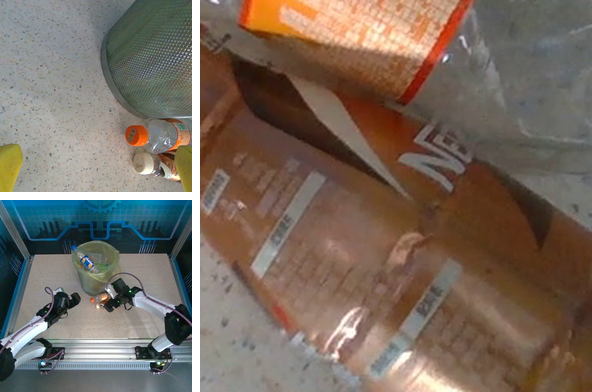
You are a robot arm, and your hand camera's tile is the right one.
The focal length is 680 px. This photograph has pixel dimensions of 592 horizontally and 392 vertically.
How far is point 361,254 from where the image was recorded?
0.13m

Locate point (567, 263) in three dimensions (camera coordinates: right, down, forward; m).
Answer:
(0.032, 0.013, 0.131)

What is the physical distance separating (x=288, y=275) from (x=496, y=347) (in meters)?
0.04

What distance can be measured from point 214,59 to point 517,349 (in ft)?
0.28

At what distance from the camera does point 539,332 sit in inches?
4.99

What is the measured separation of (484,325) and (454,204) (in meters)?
0.02

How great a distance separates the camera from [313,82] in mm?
140

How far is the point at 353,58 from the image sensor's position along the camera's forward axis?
0.450 ft

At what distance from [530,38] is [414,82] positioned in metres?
0.02

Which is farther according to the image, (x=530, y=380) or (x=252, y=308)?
(x=252, y=308)

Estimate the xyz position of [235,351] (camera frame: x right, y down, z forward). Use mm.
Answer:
(-43, 42, 179)

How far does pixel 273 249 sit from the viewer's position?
0.13 m

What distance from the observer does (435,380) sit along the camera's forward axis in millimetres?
130

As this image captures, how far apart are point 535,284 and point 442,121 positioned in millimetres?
37

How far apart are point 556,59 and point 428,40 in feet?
0.09

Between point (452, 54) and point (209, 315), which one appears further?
point (209, 315)

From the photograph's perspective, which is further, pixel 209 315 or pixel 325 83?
pixel 209 315

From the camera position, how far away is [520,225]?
133 millimetres

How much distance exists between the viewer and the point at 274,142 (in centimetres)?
13.5

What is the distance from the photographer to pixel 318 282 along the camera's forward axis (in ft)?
0.43

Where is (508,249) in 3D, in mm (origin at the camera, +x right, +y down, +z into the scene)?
(21, 10, 130)
